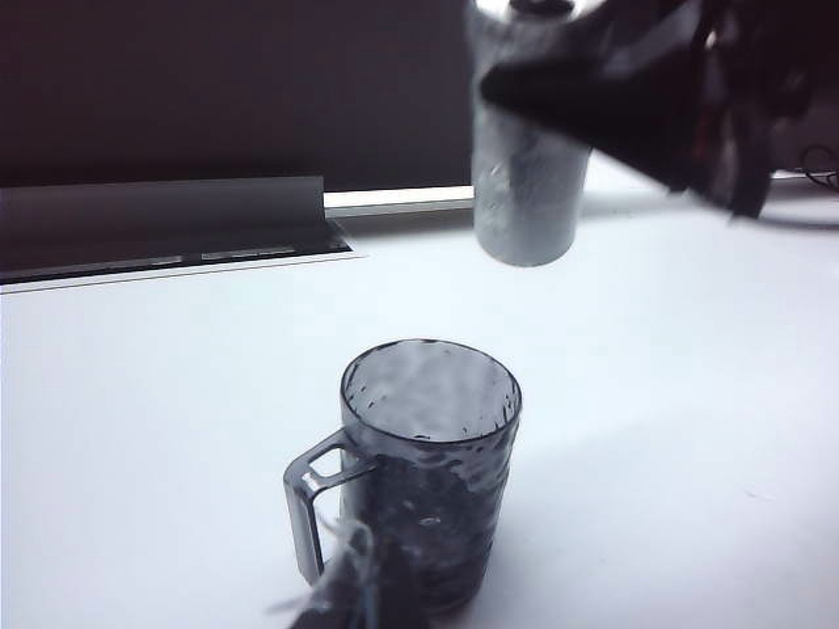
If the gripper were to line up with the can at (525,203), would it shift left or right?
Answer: Should be right.
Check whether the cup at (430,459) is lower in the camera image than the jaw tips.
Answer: No.
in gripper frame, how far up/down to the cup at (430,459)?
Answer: It's 7.3 centimetres down in the gripper's frame.
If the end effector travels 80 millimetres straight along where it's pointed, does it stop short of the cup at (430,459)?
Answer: Yes
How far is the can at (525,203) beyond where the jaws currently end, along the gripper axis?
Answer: Still 20.5 centimetres.
